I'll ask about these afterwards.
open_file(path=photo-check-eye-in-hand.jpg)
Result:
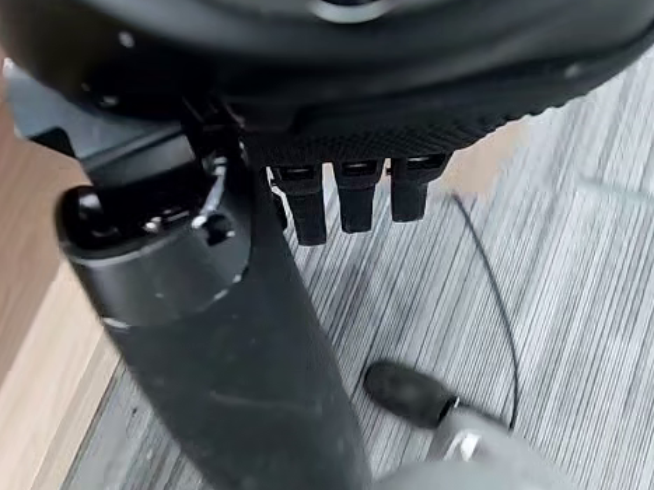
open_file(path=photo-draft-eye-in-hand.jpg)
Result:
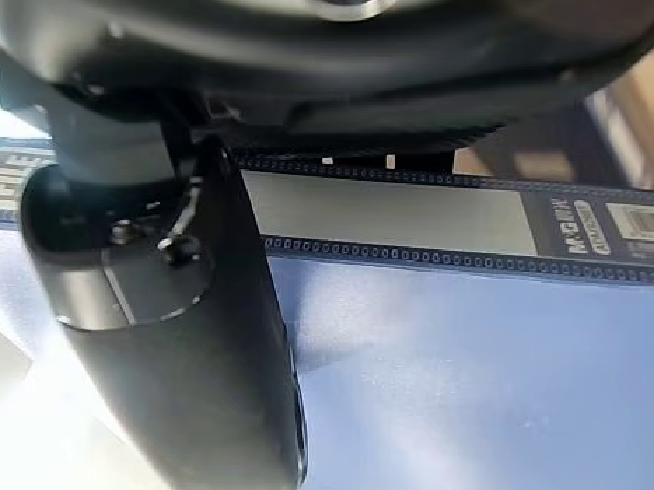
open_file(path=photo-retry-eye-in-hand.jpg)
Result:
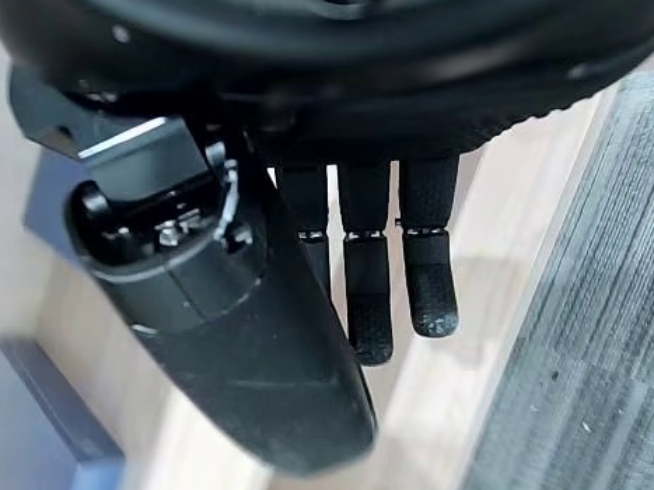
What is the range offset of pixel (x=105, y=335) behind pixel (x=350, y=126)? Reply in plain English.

Measured from the camera, pixel (x=105, y=335) sits behind pixel (x=350, y=126) by 10.4 inches.

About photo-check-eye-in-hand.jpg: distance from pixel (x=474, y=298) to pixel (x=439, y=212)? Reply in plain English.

The 3D distance between pixel (x=474, y=298) and pixel (x=439, y=212) comes to 5.2 inches.

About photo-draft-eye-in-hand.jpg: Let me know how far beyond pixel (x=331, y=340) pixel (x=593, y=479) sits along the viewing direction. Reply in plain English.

Measured from the camera, pixel (x=593, y=479) sits behind pixel (x=331, y=340) by 1.0 inches.

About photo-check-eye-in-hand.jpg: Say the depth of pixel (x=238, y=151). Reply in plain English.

Judging by eye, pixel (x=238, y=151) is 2.7 inches from the camera.

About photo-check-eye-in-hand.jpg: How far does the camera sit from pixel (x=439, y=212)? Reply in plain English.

Looking through the camera, pixel (x=439, y=212) is about 24.2 inches away.

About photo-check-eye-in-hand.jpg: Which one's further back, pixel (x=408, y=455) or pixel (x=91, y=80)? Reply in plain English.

Out of pixel (x=408, y=455) and pixel (x=91, y=80), the one further from the camera is pixel (x=408, y=455).

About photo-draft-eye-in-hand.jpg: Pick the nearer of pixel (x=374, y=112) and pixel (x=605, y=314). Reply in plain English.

Between pixel (x=374, y=112) and pixel (x=605, y=314), the one closer to the camera is pixel (x=374, y=112).

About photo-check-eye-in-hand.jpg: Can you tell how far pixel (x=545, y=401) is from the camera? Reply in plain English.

Seen from the camera, pixel (x=545, y=401) lies at a depth of 21.1 inches.

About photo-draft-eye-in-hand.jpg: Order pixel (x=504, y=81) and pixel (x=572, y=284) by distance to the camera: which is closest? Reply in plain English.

When pixel (x=504, y=81) and pixel (x=572, y=284) are compared by distance to the camera, the closer is pixel (x=504, y=81).

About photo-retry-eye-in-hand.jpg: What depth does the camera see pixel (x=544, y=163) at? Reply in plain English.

The camera's distance to pixel (x=544, y=163) comes out to 20.1 inches.

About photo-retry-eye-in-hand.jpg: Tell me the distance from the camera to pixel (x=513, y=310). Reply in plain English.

Pixel (x=513, y=310) sits 20.0 inches from the camera.

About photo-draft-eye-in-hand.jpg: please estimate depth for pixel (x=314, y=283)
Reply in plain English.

The depth at pixel (x=314, y=283) is 3.7 inches.

